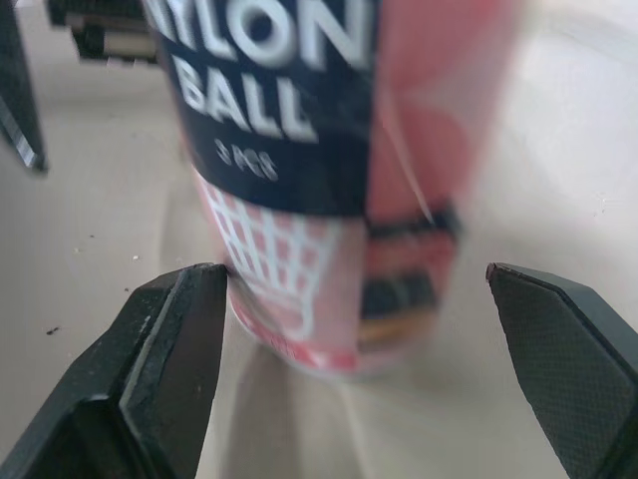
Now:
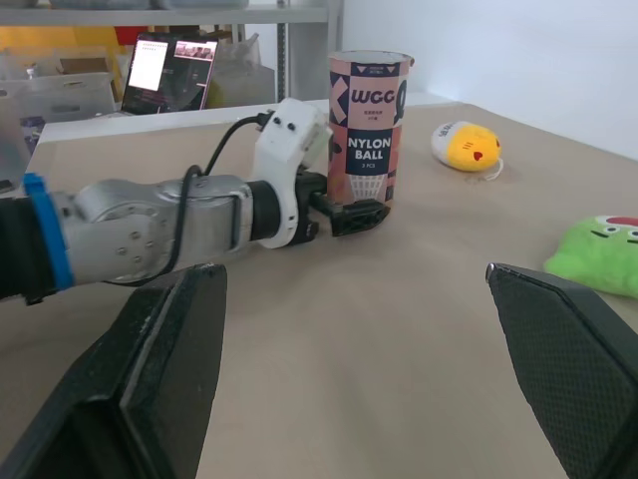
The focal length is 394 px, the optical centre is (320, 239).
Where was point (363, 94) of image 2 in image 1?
out of view
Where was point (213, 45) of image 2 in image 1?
out of view
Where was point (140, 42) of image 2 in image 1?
out of view
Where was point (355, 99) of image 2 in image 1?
out of view
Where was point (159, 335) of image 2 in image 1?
on the gripper
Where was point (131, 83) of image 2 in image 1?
out of view
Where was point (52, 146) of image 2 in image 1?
out of view
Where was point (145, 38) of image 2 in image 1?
out of view
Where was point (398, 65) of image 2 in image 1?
out of view
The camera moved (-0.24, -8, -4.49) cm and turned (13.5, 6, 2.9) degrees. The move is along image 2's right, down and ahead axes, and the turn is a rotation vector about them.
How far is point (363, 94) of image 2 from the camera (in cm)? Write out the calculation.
Same point in image 1: out of view, so can't triangulate
Depth by eye ≈ 32.9 cm
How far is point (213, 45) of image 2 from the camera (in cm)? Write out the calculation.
Same point in image 1: out of view, so can't triangulate
Depth by eye ≈ 92.3 cm
